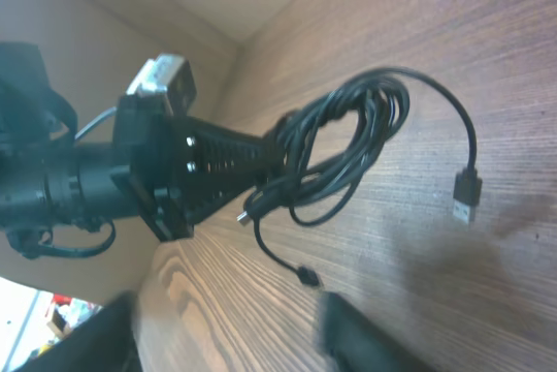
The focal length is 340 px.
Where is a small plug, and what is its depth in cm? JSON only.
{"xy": [464, 203], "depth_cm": 22.6}
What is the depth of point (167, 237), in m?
0.23
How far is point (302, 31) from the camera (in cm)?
58.6
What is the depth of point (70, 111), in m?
0.24
